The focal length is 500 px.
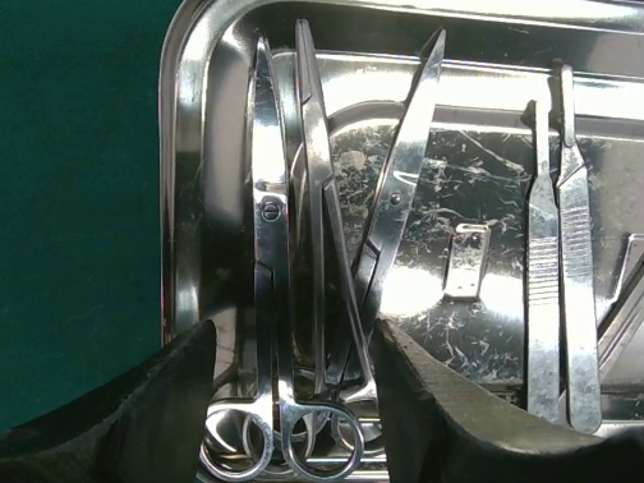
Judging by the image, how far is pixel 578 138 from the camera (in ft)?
0.502

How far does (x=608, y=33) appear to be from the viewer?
14.4cm

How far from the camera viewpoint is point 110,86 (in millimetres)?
140

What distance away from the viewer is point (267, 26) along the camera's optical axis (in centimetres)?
13.8

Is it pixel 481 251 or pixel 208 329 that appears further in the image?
pixel 481 251

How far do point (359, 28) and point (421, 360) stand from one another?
0.092 meters

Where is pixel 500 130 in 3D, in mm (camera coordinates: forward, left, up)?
(151, -54, 33)

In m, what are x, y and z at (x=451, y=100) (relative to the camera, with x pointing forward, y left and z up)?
(0.147, -0.038, 0.042)

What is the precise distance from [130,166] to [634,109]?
15.3 cm

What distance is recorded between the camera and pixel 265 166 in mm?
147

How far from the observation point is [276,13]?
0.449 ft

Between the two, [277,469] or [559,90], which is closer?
[559,90]

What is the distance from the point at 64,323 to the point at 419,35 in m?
0.139

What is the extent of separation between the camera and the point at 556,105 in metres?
0.150

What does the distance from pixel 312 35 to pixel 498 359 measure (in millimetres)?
121

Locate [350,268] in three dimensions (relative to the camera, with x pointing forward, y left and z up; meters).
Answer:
(0.157, -0.009, -0.009)

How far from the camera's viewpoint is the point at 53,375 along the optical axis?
16.0cm

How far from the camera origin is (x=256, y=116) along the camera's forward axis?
14.4 centimetres

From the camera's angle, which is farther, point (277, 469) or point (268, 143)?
point (277, 469)

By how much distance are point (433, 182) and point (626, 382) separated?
0.342ft

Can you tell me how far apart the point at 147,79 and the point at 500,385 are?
0.150m
